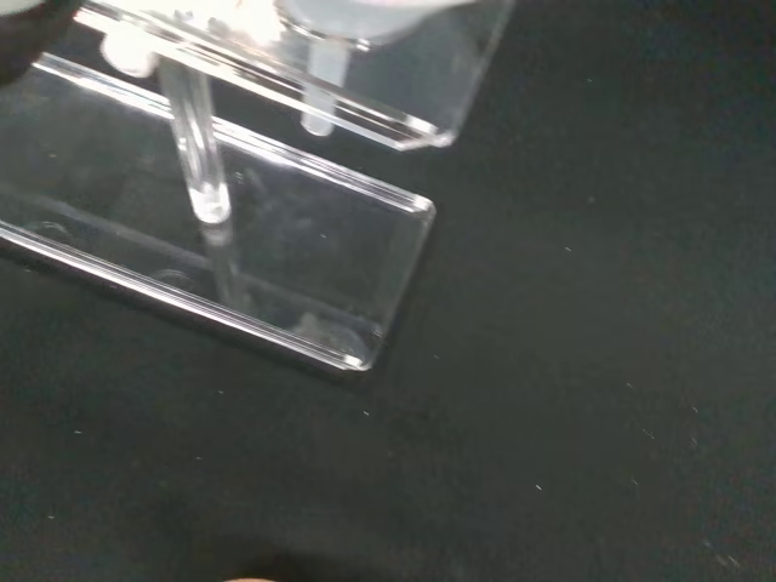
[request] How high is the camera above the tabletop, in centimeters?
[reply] About 32.7 cm.
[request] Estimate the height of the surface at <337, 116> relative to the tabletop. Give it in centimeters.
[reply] About 17.3 cm.
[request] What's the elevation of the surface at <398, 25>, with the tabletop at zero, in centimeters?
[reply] About 18.5 cm.
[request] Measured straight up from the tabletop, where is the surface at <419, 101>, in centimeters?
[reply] About 17.8 cm.
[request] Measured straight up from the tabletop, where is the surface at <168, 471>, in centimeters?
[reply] About 0.0 cm.
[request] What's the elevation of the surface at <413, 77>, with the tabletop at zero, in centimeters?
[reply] About 17.8 cm.
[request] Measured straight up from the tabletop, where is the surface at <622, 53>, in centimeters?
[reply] About 0.0 cm.
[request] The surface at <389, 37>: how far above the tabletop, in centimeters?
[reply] About 18.1 cm.
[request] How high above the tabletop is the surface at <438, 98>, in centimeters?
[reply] About 17.8 cm.
